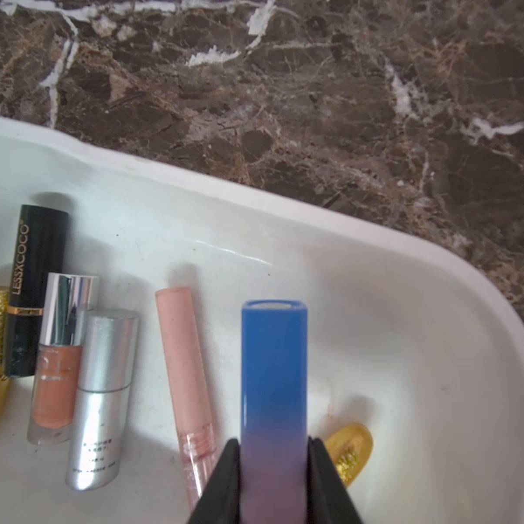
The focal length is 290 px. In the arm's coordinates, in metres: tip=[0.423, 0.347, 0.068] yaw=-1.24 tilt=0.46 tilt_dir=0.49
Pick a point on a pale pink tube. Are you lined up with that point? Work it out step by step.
Pale pink tube: pixel (182, 363)
Where the gripper would land: (273, 430)
Gap right in the picture ≈ -0.048 m
Gap up in the picture ≈ 0.005 m
Picture right, in the arm's axes = (cos(yaw), sin(yaw)) = (cos(-1.24), sin(-1.24)) = (0.325, -0.946)
Picture up, in the arm's axes = (-sin(yaw), cos(yaw)) = (0.946, 0.325)
Move = gap right * picture right + gap up * picture up = -0.048 * (0.325, -0.946) + 0.005 * (0.946, 0.325) = (-0.011, 0.047) m
Goal = tip + move = (0.423, 0.347) + (-0.011, 0.047) = (0.412, 0.394) m
Length of the move = sqrt((-0.011)^2 + 0.047^2) = 0.048 m
Lined up (within 0.02 m)? 0.048 >= 0.02, so no
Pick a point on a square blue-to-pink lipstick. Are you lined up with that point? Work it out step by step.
Square blue-to-pink lipstick: pixel (274, 363)
Where the gripper would land: (273, 430)
Gap right in the picture ≈ 0.001 m
Gap up in the picture ≈ 0.024 m
Picture right, in the arm's axes = (cos(yaw), sin(yaw)) = (cos(-1.24), sin(-1.24)) = (0.325, -0.946)
Picture up, in the arm's axes = (-sin(yaw), cos(yaw)) = (0.946, 0.325)
Move = gap right * picture right + gap up * picture up = 0.001 * (0.325, -0.946) + 0.024 * (0.946, 0.325) = (0.023, 0.007) m
Goal = tip + move = (0.423, 0.347) + (0.023, 0.007) = (0.446, 0.354) m
Length of the move = sqrt(0.023^2 + 0.007^2) = 0.024 m
Lined up (within 0.02 m)? 0.024 >= 0.02, so no
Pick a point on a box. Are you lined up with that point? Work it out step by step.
Box: pixel (446, 291)
Where the gripper would land: (273, 430)
Gap right in the picture ≈ 0.052 m
Gap up in the picture ≈ 0.043 m
Picture right, in the arm's axes = (cos(yaw), sin(yaw)) = (cos(-1.24), sin(-1.24)) = (0.325, -0.946)
Picture up, in the arm's axes = (-sin(yaw), cos(yaw)) = (0.946, 0.325)
Move = gap right * picture right + gap up * picture up = 0.052 * (0.325, -0.946) + 0.043 * (0.946, 0.325) = (0.058, -0.035) m
Goal = tip + move = (0.423, 0.347) + (0.058, -0.035) = (0.481, 0.312) m
Length of the move = sqrt(0.058^2 + (-0.035)^2) = 0.068 m
Lined up (within 0.02 m)? 0.068 >= 0.02, so no
